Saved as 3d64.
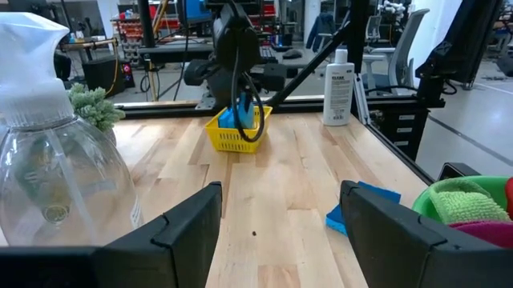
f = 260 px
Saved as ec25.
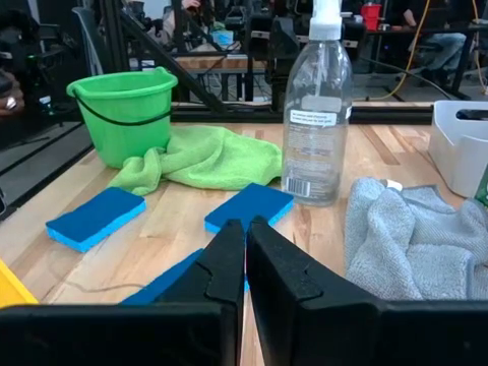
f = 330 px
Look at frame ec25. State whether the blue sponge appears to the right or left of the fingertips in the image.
left
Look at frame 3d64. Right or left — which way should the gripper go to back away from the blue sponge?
left
